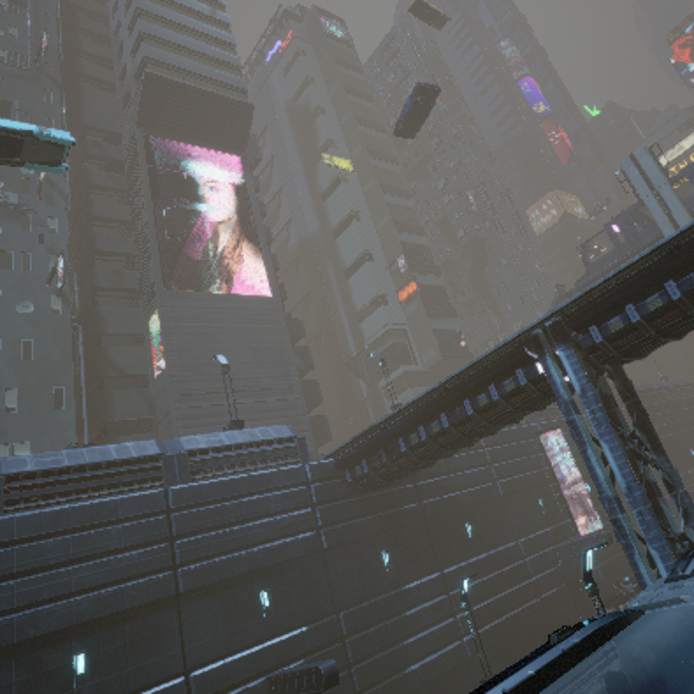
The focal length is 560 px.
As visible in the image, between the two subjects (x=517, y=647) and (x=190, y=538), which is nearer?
(x=190, y=538)

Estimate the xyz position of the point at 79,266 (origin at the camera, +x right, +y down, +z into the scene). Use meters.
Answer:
(-19.26, -6.25, 43.45)

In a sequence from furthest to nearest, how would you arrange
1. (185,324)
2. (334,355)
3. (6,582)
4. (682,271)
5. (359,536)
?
(334,355), (185,324), (359,536), (6,582), (682,271)

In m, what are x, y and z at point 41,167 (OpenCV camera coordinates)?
(-11.61, -7.03, 22.41)

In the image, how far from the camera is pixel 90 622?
65.8 feet

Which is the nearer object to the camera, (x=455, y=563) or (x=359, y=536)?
(x=359, y=536)

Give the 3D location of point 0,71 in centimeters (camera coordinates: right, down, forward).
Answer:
(-2495, -2028, 4177)

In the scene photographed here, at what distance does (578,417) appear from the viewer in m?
17.3

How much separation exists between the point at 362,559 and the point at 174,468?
9.02 meters

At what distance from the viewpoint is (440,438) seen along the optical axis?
73.6ft

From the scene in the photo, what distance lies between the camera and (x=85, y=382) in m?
36.0

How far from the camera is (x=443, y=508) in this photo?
2965 cm

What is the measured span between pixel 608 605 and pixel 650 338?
21081 mm

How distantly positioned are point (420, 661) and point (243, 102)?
42909 mm

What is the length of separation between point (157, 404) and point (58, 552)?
18.7 meters

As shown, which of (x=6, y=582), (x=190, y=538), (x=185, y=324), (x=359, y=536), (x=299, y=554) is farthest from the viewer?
(x=185, y=324)

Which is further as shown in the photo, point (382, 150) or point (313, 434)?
point (382, 150)

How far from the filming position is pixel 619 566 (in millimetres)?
35242

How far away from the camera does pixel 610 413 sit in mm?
18969

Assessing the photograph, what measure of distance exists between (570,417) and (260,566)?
13.3m

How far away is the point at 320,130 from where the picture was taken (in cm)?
7412

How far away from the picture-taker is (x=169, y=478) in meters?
23.5

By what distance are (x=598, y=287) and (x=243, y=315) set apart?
30.0m
